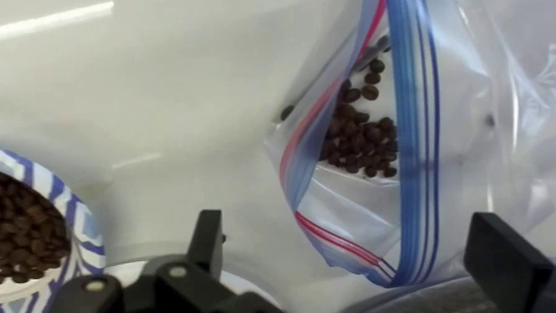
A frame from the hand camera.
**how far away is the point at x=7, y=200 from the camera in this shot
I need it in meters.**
Estimated at 0.253 m.

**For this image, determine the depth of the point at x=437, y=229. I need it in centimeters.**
Its depth is about 21.0 cm.

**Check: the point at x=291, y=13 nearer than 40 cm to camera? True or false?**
True

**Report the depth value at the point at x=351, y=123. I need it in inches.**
Close to 11.4 in.

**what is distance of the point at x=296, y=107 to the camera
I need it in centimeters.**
It's 27.7 cm away.

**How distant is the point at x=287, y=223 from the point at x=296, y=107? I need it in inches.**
Best guess: 3.5 in.

